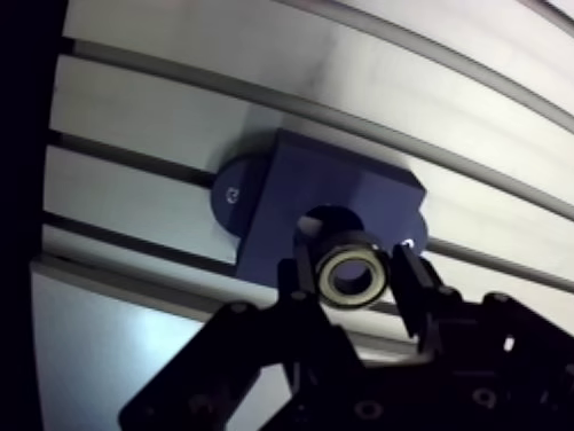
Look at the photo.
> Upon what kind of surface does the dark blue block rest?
A grooved, silvery metal surface
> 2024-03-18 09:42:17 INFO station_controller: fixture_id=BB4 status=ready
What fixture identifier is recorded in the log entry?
BB4
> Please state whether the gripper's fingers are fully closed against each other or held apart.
The fingers are held apart, with an object between them.
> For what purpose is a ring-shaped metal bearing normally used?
Reducing friction between moving parts
> Depth of pixel [120, 337] from the viewer in centimeters? Use a full sentence.
Seen from the camera, pixel [120, 337] lies at a depth of 25.4cm.
> How much distance separates the camera from the bearing at [352, 275] in centimeters? Use a full sentence.
Seen from the camera, the bearing at [352, 275] lies at a depth of 18.4cm.
